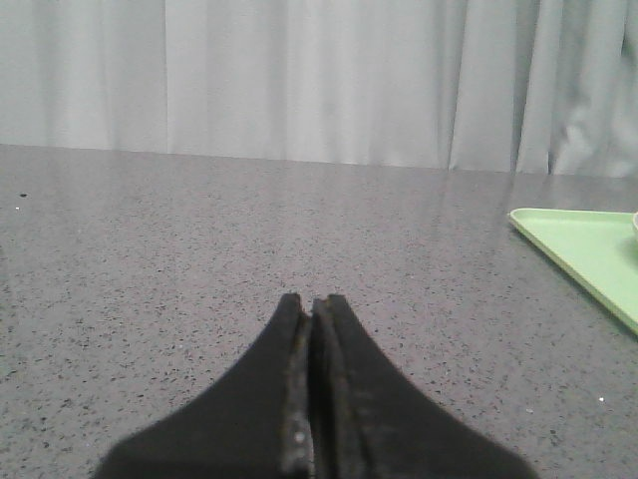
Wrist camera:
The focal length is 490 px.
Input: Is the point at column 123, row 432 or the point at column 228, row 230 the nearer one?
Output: The point at column 123, row 432.
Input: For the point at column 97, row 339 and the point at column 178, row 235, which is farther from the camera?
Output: The point at column 178, row 235.
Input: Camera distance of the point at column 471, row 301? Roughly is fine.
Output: Approx. 36 centimeters.
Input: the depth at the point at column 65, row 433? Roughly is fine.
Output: Approx. 22 centimeters.
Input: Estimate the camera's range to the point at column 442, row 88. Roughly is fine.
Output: Approx. 75 centimeters.
